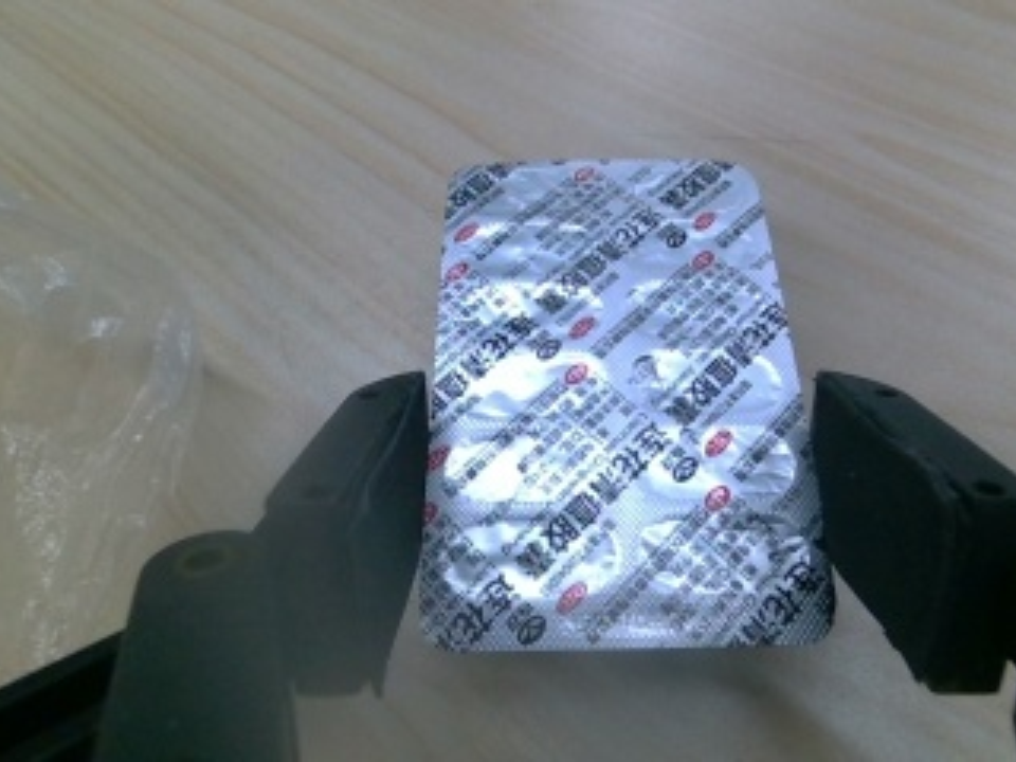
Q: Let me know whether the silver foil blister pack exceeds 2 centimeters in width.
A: Yes
